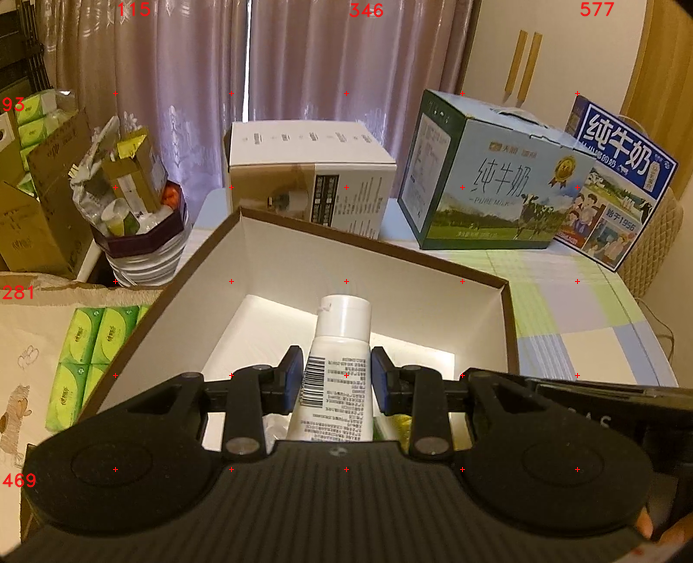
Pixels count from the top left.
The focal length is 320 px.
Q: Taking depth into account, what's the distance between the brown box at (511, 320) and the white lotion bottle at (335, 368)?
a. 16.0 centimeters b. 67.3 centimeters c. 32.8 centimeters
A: a
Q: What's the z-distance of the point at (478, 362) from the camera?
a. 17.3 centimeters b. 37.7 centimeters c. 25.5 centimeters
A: c
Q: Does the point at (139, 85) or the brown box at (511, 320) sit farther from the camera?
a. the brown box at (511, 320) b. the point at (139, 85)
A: b
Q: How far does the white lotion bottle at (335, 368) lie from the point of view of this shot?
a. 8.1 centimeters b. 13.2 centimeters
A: b
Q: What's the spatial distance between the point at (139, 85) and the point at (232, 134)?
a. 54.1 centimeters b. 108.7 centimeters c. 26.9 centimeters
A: b
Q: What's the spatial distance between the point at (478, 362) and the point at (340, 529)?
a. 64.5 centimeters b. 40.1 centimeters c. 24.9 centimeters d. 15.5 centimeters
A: c
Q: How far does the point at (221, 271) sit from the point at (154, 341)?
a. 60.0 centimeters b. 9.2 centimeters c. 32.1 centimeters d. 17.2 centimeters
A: b
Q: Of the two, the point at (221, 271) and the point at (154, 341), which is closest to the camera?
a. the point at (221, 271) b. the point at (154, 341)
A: b
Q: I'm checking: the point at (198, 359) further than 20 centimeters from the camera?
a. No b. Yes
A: b
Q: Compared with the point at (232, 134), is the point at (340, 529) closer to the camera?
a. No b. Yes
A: b
